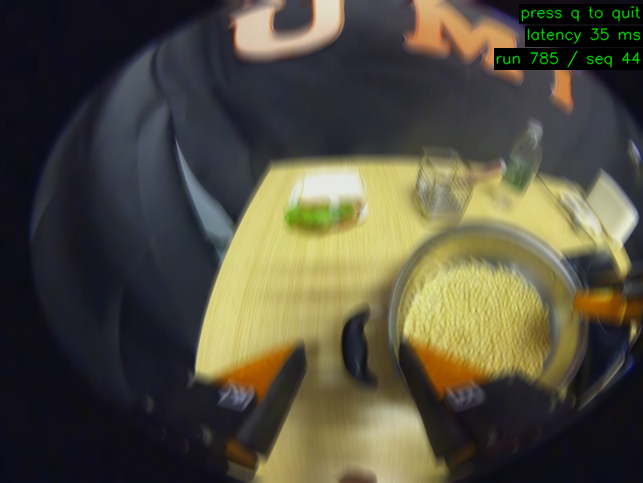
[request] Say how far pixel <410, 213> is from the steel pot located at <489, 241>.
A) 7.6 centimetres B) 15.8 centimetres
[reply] B)
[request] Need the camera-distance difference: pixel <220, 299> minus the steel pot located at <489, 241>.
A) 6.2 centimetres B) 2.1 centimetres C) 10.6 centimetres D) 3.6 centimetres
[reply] A)
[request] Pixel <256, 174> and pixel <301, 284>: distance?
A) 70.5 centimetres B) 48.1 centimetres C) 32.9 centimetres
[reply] B)
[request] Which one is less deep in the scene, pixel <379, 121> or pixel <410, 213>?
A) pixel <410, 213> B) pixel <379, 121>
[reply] A)
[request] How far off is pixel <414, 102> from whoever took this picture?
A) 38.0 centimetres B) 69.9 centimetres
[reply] A)
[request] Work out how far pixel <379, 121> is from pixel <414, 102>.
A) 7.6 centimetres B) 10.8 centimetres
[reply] B)
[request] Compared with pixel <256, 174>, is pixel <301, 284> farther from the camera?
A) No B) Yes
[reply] A)
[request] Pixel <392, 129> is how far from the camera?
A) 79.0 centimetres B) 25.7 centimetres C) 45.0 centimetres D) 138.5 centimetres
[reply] C)
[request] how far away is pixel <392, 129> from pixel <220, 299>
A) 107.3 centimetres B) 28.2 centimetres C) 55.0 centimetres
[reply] C)
